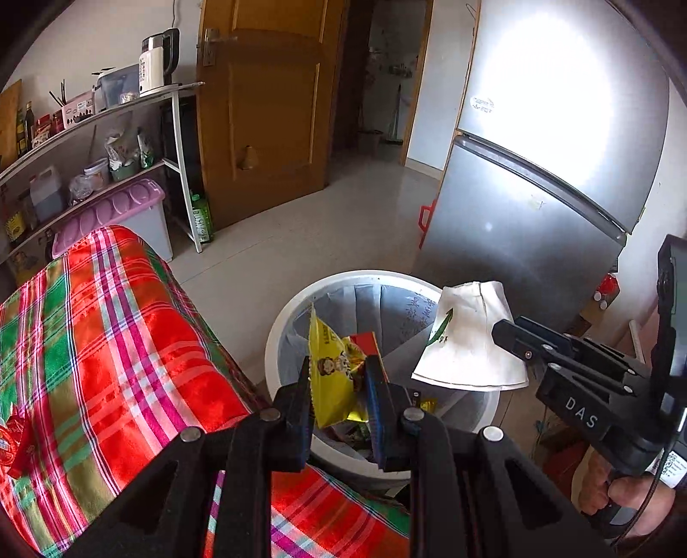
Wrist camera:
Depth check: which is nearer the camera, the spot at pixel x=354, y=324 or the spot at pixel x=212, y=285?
the spot at pixel x=354, y=324
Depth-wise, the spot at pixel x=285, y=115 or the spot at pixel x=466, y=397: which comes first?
the spot at pixel x=466, y=397
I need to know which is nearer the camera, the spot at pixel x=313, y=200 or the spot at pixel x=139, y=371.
the spot at pixel x=139, y=371
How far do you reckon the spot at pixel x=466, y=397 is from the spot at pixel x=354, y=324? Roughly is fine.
18 cm
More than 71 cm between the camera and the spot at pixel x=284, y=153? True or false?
true
